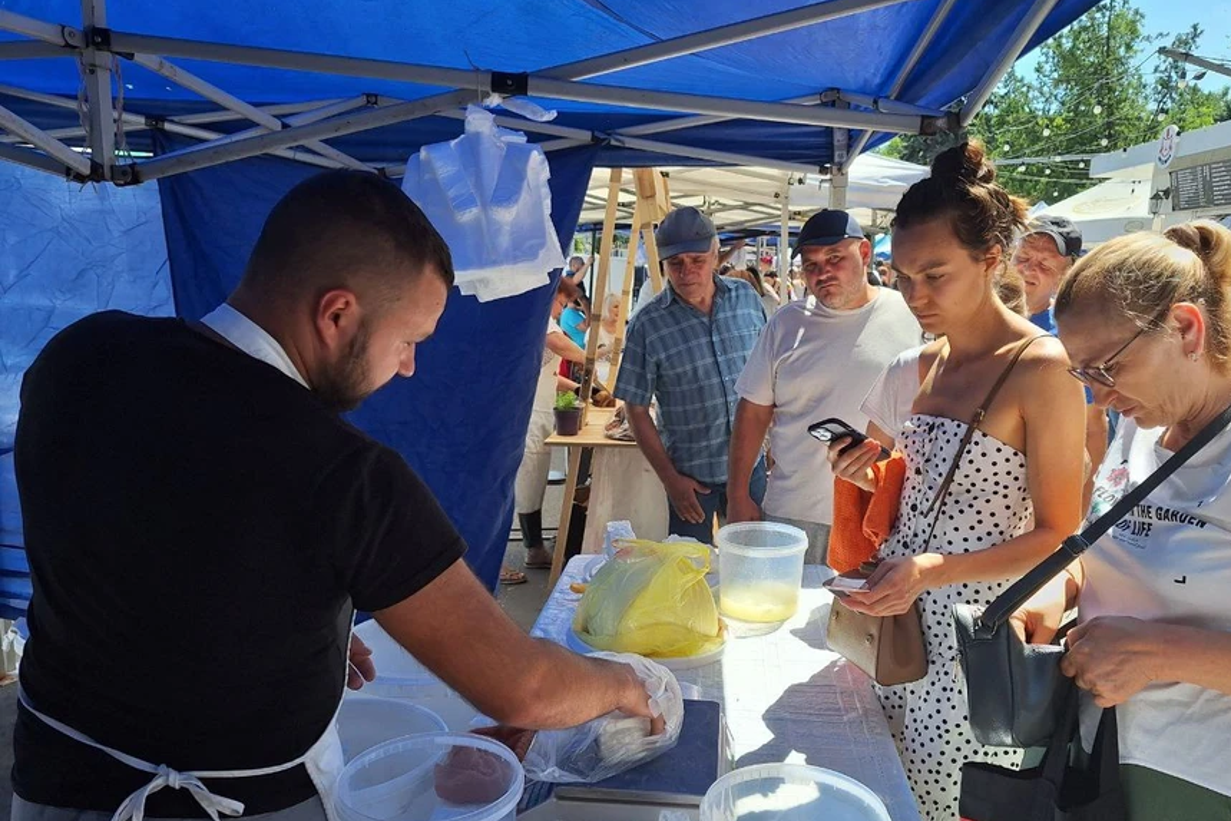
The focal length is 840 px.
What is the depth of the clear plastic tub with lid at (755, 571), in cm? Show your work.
Edge pixels: (761, 521), (761, 633)
True span ≈ 27.8 cm
Span in pixels = 633 − 521 = 112 px
Distance = focal length × true span ÷ span in pixels = 840 × 27.8 ÷ 112 = 208.5 cm
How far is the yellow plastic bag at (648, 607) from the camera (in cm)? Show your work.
Edge pixels: (573, 624), (723, 624)
True span ≈ 31.6 cm
Span in pixels = 723 − 573 = 150 px
Distance = focal length × true span ÷ span in pixels = 840 × 31.6 ÷ 150 = 177.0 cm
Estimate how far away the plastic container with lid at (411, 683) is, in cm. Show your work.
Edge pixels: (355, 627), (470, 729)
True span ≈ 30.4 cm
Span in pixels = √((470 − 355)² + (729 − 627)²) = 154 px
Distance = focal length × true span ÷ span in pixels = 840 × 30.4 ÷ 154 = 165.8 cm
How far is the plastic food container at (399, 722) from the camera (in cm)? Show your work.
Edge pixels: (342, 756), (446, 725)
True span ≈ 18.1 cm
Span in pixels = √((446 − 342)² + (756 − 725)²) = 109 px
Distance = focal length × true span ÷ span in pixels = 840 × 18.1 ÷ 109 = 139.5 cm
